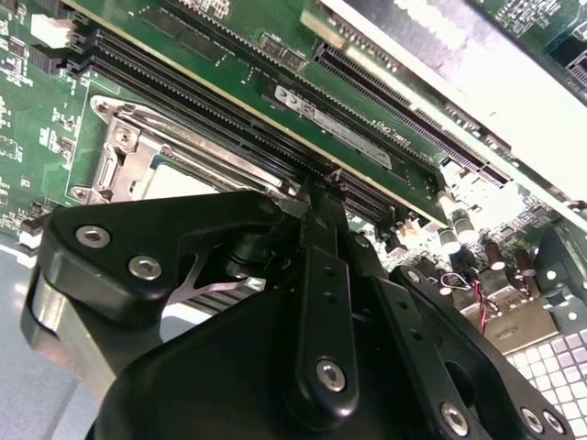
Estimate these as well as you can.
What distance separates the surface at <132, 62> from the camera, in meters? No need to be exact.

Roughly 0.13 meters.

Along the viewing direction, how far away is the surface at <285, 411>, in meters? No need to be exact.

Around 0.06 meters.

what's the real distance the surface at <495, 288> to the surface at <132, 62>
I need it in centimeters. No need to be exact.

~19 centimeters

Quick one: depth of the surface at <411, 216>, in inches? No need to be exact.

The depth is 6 inches.

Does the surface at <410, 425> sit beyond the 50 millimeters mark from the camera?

yes

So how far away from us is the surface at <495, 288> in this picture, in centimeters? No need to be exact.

Its depth is about 18 centimeters.

